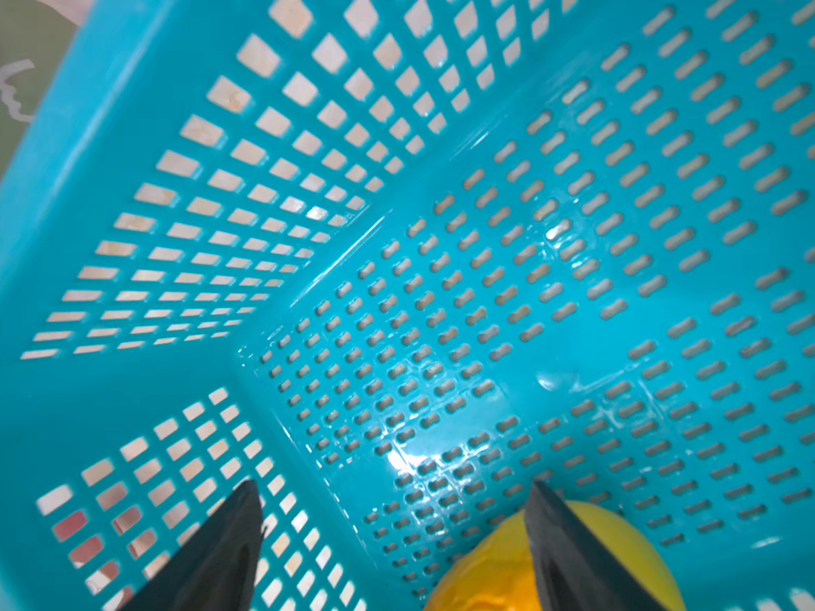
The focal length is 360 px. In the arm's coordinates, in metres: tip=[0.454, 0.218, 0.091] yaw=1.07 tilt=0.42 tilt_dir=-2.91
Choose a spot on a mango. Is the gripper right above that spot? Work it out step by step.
Mango: pixel (490, 583)
Going straight down, the gripper lands at: (447, 397)
Offset right in the image ≈ 0.023 m
Offset up in the image ≈ -0.049 m
Image right, in the arm's axes = (cos(yaw), sin(yaw)) = (cos(1.07), sin(1.07)) = (0.480, 0.877)
Image up, in the arm's axes = (-sin(yaw), cos(yaw)) = (-0.877, 0.480)
Move = offset right × image right + offset up × image up = 0.023 × (0.480, 0.877) + (-0.049) × (-0.877, 0.480) = (0.054, -0.003) m
Target = tip + move = (0.454, 0.218) + (0.054, -0.003) = (0.508, 0.215) m
Distance to move = √(0.054² + (-0.003)²) = 0.054 m
Lined up (within 0.02 m)? 0.054 ≥ 0.02, so no
